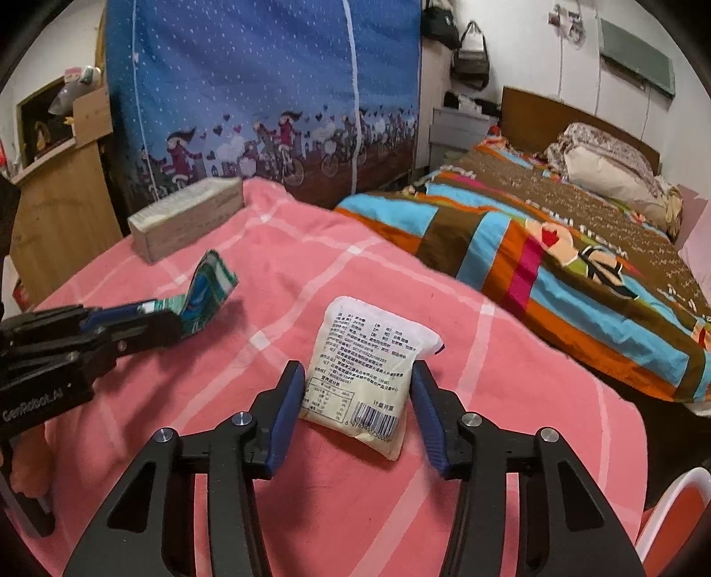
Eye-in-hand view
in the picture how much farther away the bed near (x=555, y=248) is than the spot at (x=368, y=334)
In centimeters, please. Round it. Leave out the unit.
26
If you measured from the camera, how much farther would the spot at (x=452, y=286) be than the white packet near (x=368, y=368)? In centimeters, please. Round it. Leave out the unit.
7
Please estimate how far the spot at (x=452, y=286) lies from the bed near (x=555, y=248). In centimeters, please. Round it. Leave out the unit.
35
